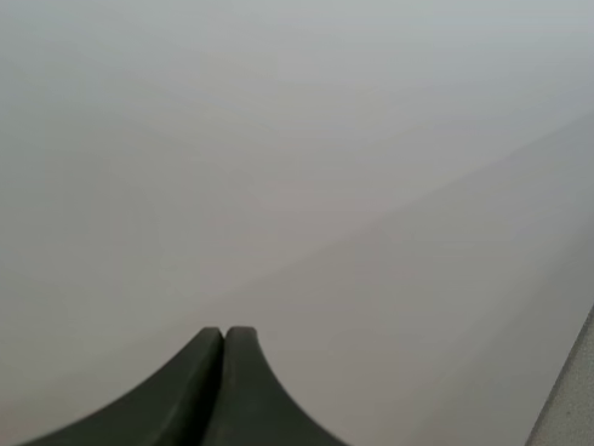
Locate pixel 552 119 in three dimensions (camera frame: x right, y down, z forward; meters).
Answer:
(0.220, -0.090, 0.410)

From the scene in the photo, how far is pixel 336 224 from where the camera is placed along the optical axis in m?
0.430

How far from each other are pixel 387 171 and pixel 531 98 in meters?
0.134

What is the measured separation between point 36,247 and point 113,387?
0.576ft

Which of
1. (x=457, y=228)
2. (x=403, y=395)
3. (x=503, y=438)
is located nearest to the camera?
(x=457, y=228)

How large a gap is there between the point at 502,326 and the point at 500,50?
28.2 centimetres

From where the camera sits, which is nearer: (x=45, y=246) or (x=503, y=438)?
(x=45, y=246)

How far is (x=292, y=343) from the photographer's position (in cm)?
48.4

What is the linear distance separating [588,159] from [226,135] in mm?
325

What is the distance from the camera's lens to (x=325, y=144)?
397 mm

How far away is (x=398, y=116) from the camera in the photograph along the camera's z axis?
0.393m

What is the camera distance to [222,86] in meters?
0.366

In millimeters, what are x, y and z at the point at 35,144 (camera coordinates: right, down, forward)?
(-211, -63, 369)

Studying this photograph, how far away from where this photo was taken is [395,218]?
0.434m

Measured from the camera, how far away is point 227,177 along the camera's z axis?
1.311 feet

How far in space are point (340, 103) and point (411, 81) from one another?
0.060 m

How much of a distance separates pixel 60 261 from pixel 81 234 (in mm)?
36

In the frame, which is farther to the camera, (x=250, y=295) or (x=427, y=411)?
(x=427, y=411)

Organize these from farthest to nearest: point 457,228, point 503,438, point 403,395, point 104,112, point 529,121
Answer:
point 503,438 → point 403,395 → point 457,228 → point 529,121 → point 104,112

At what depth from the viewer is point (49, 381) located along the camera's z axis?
477 millimetres

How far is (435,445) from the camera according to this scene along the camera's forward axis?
0.572 metres

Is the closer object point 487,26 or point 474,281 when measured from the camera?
point 487,26

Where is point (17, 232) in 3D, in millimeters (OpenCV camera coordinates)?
(-245, 8, 400)
